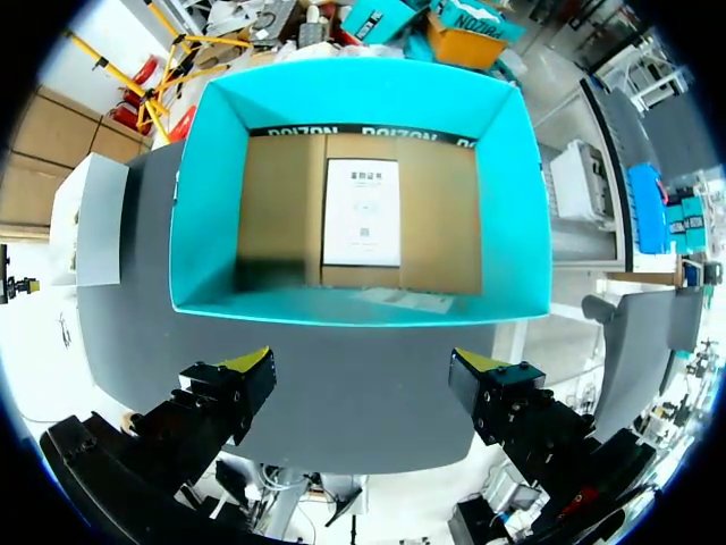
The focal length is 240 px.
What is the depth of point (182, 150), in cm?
34.1
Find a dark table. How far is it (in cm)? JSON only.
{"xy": [339, 420], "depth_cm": 35.2}
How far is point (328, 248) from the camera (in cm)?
34.6
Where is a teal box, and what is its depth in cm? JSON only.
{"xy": [339, 304], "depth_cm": 23.6}
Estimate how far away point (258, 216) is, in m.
0.341
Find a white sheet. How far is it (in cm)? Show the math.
Pixel: (363, 212)
Edges: (325, 211), (399, 213)
Apparent size = √((399 − 325)² + (213 − 211)²) = 74 px
True size ≈ 11.1 cm
Depth = focal length × true size / apparent size = 240 × 11.1 / 74 = 36.0 cm
